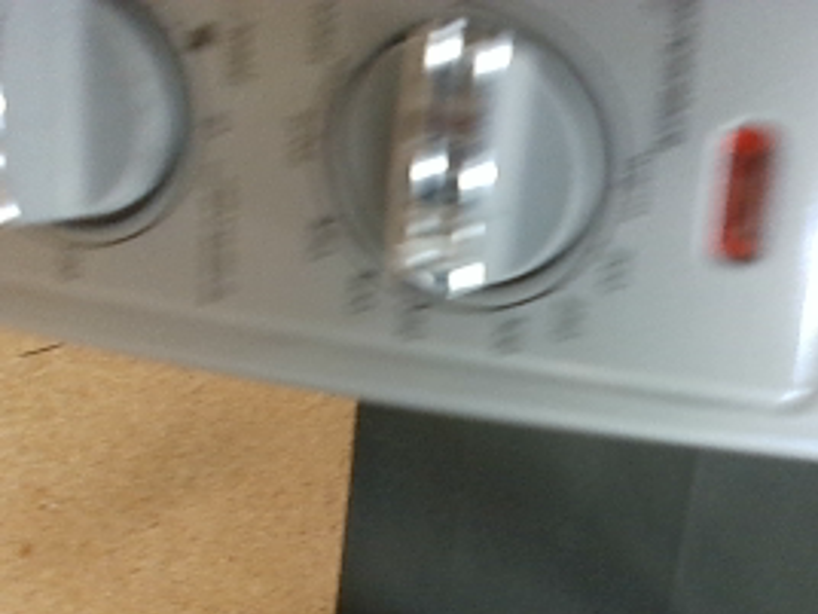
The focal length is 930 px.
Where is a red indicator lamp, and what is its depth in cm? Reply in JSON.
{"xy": [743, 190], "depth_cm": 13.1}
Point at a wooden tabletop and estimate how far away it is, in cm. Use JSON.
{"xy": [154, 520], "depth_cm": 37.4}
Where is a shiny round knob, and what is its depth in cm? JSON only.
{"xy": [465, 163], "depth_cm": 11.7}
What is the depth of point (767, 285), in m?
0.134
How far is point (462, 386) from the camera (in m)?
0.140
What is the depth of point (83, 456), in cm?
32.9
